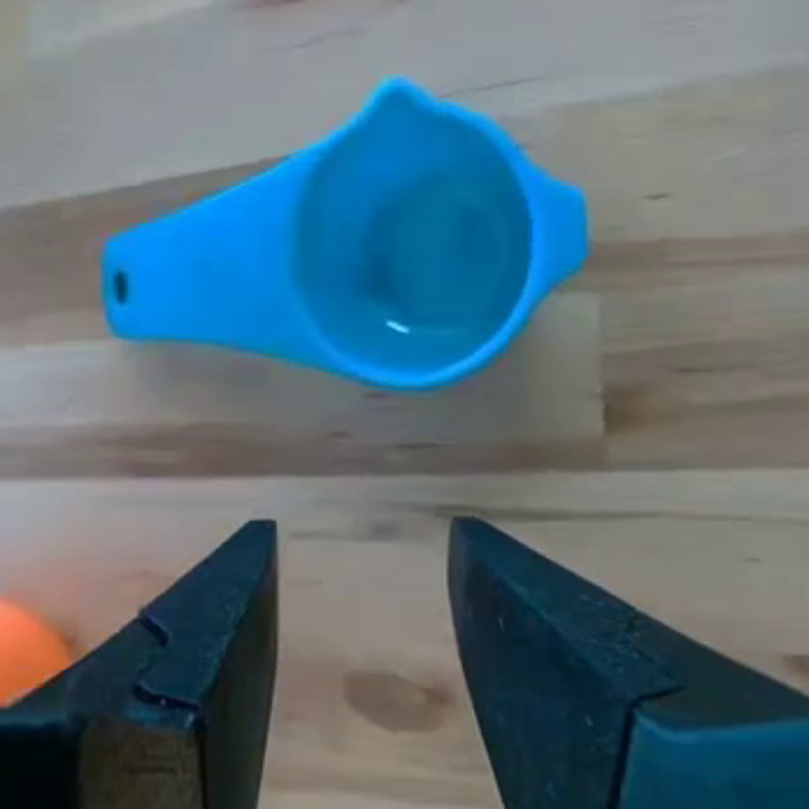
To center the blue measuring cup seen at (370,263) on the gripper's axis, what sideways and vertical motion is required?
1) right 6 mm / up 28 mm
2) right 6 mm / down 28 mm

1)

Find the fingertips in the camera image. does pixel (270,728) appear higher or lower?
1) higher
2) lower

2)

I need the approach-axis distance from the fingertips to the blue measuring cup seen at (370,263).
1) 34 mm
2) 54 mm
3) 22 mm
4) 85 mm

4)

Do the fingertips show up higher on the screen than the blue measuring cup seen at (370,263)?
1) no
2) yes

1)

